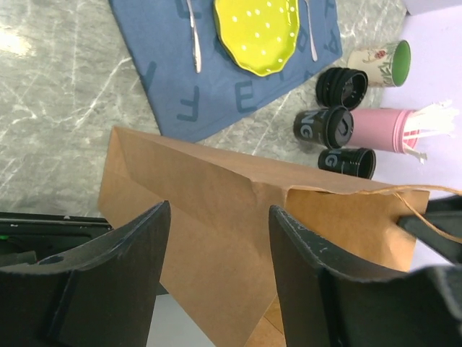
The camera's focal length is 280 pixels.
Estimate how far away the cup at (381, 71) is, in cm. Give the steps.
Actual size ≈ 9.0 cm
Opposite edges: (376, 48), (385, 86)
Apparent size = sqrt((385 - 376)^2 + (86 - 48)^2) = 39 px
Depth = focal length * actual size / apparent size = 280 * 9.0 / 39 = 64.6 cm
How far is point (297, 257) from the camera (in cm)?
9.1
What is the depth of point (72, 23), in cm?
33.4
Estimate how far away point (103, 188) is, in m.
0.38
